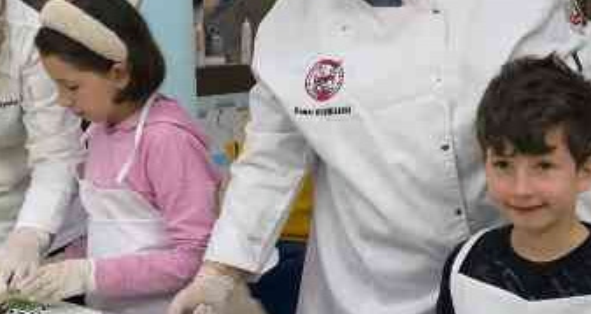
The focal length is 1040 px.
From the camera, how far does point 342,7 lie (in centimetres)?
167

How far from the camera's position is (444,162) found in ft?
5.17

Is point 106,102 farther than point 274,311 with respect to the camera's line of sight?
No

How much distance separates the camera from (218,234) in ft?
5.53

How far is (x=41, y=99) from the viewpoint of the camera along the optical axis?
76.0 inches

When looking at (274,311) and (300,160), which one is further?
(274,311)

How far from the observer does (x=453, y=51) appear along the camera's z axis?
1.58m

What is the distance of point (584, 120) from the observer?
55.5 inches

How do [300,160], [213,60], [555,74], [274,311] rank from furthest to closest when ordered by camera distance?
[213,60]
[274,311]
[300,160]
[555,74]

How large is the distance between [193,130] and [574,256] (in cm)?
74

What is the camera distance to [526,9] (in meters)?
1.59

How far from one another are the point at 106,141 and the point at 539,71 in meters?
0.81

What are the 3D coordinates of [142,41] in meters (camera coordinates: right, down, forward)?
(-0.27, -0.20, 1.82)

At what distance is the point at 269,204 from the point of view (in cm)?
174

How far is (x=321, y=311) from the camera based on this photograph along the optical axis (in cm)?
179

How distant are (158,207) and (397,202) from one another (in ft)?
1.46

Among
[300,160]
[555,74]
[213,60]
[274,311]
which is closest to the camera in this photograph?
[555,74]

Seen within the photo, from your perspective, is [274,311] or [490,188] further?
[274,311]

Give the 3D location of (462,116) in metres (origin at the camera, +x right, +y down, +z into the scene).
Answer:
(0.25, -0.06, 1.56)

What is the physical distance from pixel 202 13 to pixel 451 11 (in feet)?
7.78

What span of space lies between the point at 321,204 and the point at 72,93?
47cm

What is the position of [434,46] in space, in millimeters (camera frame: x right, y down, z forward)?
(210, -168, 1587)

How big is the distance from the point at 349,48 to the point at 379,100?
104mm
